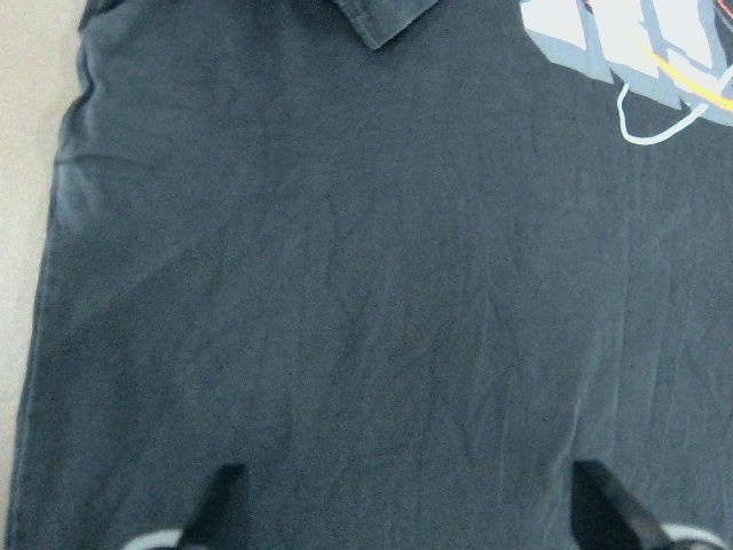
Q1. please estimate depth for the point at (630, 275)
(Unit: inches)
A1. 11.5

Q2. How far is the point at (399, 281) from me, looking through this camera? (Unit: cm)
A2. 23.3

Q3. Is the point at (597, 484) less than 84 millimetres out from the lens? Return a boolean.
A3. False

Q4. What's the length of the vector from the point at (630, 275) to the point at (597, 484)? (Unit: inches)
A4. 7.8

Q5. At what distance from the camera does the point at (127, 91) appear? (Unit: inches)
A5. 8.2

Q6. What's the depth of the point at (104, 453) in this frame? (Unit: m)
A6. 0.180

